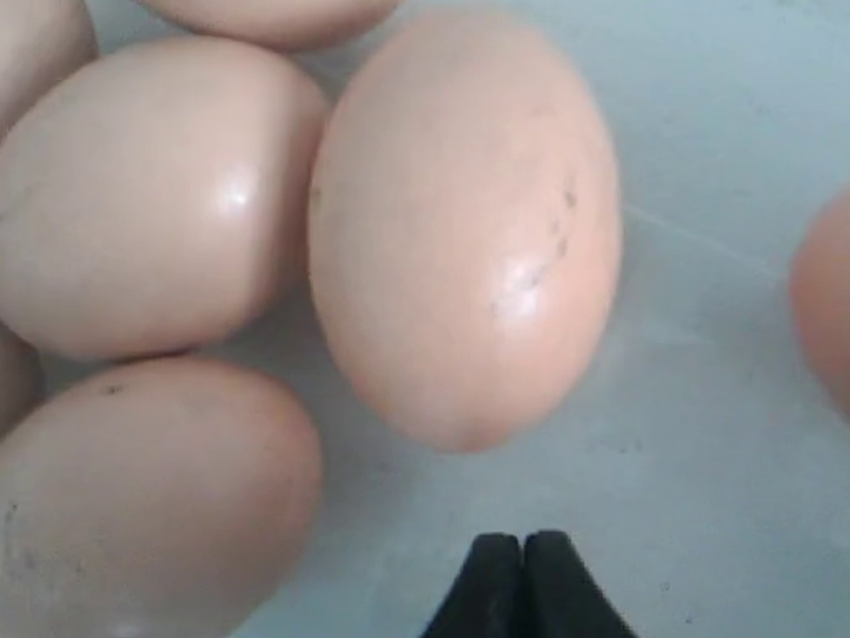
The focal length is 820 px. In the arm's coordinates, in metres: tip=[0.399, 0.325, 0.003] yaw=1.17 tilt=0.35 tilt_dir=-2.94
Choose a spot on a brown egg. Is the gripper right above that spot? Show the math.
Brown egg: at (467, 236)
Going straight down, the gripper lands at: (541, 556)
Gap right in the picture ≈ -0.004 m
Gap up in the picture ≈ 0.050 m
Picture right, in the arm's axes = (cos(yaw), sin(yaw)) = (cos(1.17), sin(1.17)) = (0.390, 0.921)
Picture up, in the arm's axes = (-sin(yaw), cos(yaw)) = (-0.921, 0.390)
Move = gap right · picture right + gap up · picture up = -0.004 · (0.390, 0.921) + 0.050 · (-0.921, 0.390) = (-0.048, 0.016) m
Target = tip + move = (0.399, 0.325) + (-0.048, 0.016) = (0.351, 0.341) m
Distance to move = √((-0.048)² + 0.016²) = 0.051 m
Lined up (within 0.02 m)? 0.051 ≥ 0.02, so no
